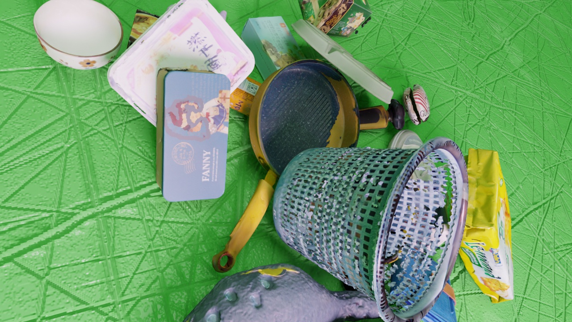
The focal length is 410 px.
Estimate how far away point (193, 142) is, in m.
0.516
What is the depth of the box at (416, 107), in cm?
80.8
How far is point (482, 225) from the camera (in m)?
0.641
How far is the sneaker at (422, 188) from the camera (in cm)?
71.8
